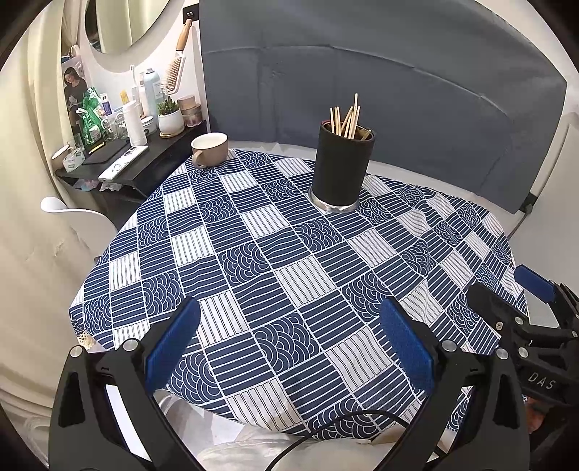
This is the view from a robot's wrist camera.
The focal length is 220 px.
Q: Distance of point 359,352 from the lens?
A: 27.1 cm
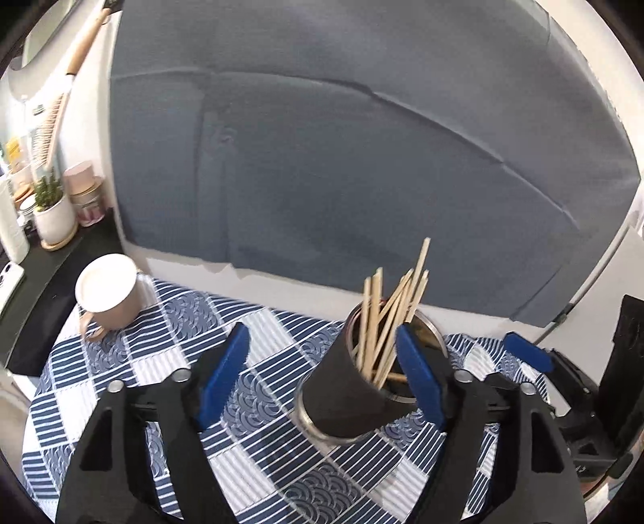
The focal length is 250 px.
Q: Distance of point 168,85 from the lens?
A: 21.1 cm
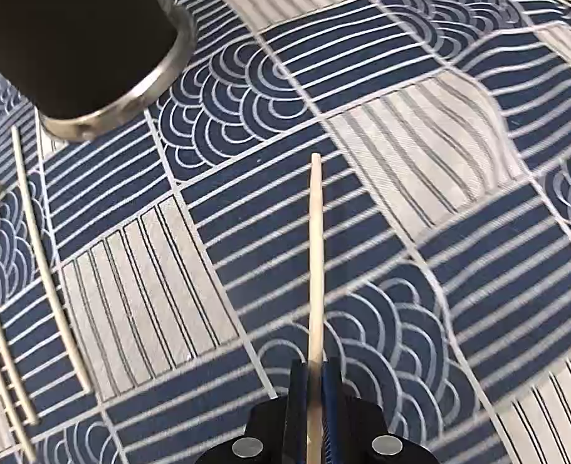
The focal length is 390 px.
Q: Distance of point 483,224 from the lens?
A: 15.2 cm
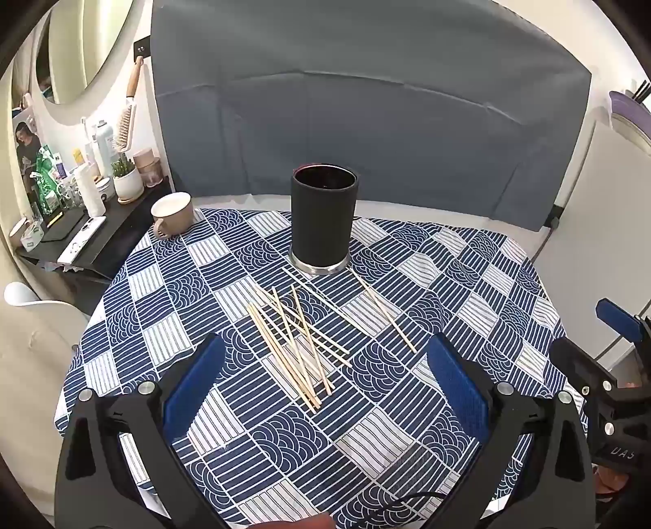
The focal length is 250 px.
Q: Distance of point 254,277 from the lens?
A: 43.1 cm
